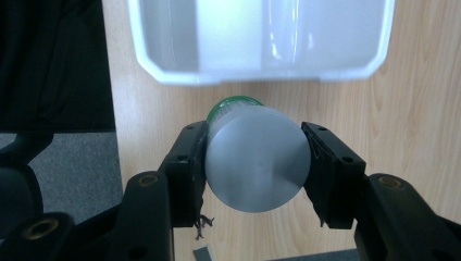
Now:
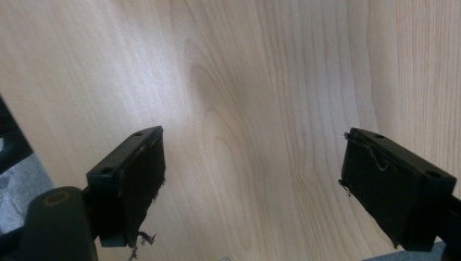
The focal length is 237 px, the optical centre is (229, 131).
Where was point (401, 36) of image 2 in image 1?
hidden
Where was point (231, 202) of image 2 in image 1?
[219, 211]
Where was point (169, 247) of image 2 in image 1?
[175, 233]
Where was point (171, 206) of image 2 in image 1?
hidden
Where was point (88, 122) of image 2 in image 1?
[157, 152]
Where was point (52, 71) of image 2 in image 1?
[149, 123]
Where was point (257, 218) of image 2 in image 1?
[230, 223]
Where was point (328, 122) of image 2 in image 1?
hidden
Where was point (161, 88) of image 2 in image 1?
hidden
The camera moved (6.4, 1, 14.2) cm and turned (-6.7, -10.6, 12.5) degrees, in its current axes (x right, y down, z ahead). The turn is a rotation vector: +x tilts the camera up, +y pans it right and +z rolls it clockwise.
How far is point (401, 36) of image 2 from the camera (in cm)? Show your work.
In image 1: hidden, so can't triangulate
Depth ~ 14.9 cm
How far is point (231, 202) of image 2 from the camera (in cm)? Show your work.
In image 1: (219, 211)
Lens distortion: small
Without the rotation = (219, 211) rotated by (6.7, 10.6, -12.5) degrees = (277, 178)
Disparity in x = 277 - 231 = 46 px
Pixels from centre = 277 - 229 = 48 px
Depth = (focal length * move right - pixels from centre * move ahead) / disparity = (237 * 6.4 - 48 * 14.2) / 46 = (1516.8 - 681.6) / 46 = 835.2 / 46 = 18.2 cm
